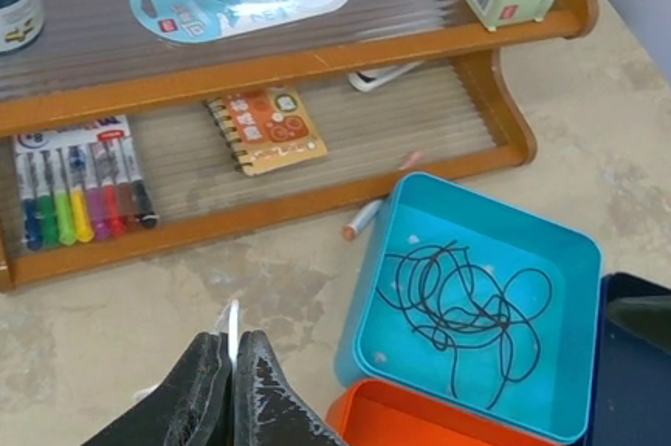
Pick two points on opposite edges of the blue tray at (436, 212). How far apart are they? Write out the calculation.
Actual size: about 19.6 cm
Edges: (361, 273), (595, 335)
Size in pixels = sqrt((595 - 361)^2 + (335 - 273)^2) = 242 px
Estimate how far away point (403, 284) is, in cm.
57.8
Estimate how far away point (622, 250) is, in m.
0.636
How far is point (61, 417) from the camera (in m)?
0.484
